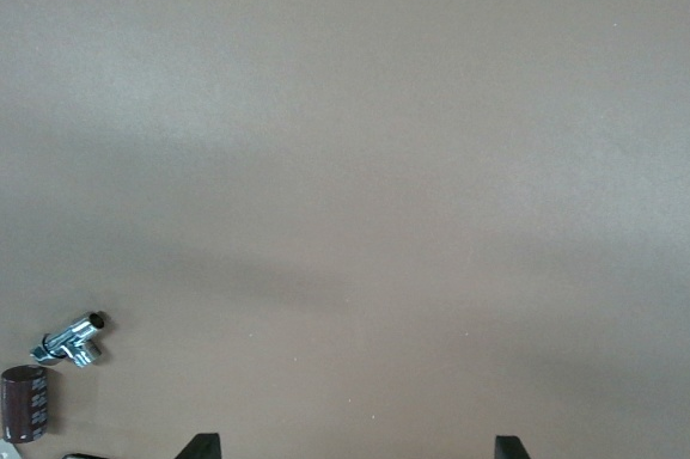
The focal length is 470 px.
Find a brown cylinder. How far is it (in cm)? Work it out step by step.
Position in the image: (22, 383)
Endpoints: (23, 366), (23, 442)
Size in the image = 442 − 366 = 76 px
True size ≈ 6.6 cm
Depth = focal length × true size / size in the image = 470 × 6.6 / 76 = 40.8 cm
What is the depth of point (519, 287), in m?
0.375
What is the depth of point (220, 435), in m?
0.414
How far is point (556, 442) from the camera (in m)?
0.408
